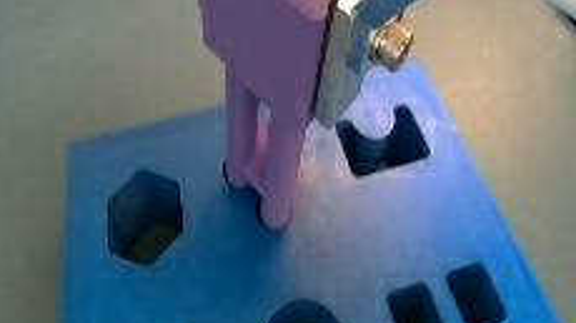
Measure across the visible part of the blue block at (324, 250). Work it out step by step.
Actual span ≈ 23.0 cm
Opposite edges: (66, 250), (517, 250)
Span in pixels = 517 − 66 = 451 px
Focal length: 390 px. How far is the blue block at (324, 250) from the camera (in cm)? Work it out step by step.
Depth = focal length × actual span / span in pixels = 390 × 23.0 / 451 = 19.9 cm
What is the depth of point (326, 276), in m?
0.193
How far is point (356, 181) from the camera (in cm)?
21.8
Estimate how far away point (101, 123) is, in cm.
29.2
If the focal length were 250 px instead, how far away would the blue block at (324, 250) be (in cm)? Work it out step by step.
Depth = focal length × actual span / span in pixels = 250 × 23.0 / 451 = 12.7 cm
